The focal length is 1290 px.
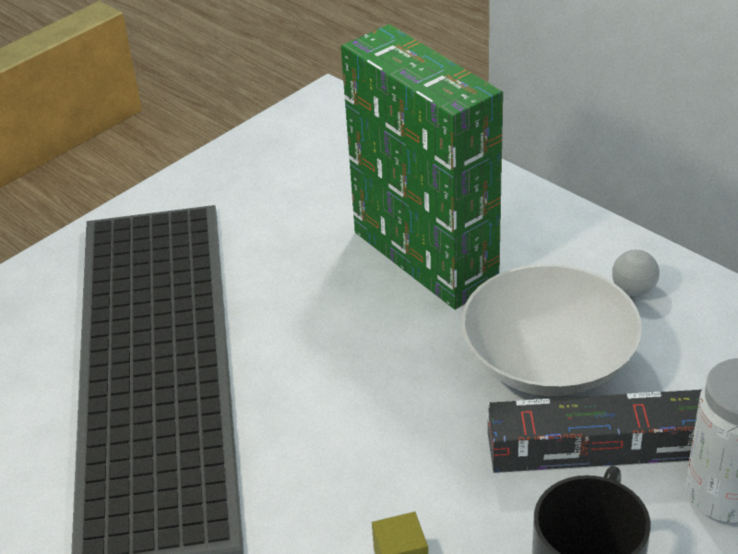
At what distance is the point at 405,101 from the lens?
109.2 centimetres

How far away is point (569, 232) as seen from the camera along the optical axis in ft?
4.137

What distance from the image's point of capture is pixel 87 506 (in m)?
1.009

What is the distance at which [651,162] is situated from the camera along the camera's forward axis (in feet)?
5.366

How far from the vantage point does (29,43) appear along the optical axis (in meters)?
2.885

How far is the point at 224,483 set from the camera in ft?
3.346

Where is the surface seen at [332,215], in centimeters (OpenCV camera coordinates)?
(-3.7, -6.2, 130.0)

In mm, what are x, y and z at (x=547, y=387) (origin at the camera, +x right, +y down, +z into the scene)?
(145, 89, 1044)

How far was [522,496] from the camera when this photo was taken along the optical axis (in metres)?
1.016

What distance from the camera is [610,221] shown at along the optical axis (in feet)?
4.169

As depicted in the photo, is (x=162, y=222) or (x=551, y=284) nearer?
(x=551, y=284)

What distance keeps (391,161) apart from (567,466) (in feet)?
1.036

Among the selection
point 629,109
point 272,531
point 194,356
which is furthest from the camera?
point 629,109

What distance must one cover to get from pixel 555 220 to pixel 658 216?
0.444 m

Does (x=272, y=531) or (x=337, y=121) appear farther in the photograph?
(x=337, y=121)

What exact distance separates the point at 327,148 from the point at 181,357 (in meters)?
0.354

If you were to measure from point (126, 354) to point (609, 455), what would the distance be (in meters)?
0.426

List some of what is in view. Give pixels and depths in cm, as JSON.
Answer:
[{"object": "bowl", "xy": [551, 329], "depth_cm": 115.2}, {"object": "box", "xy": [424, 162], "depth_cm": 111.1}]
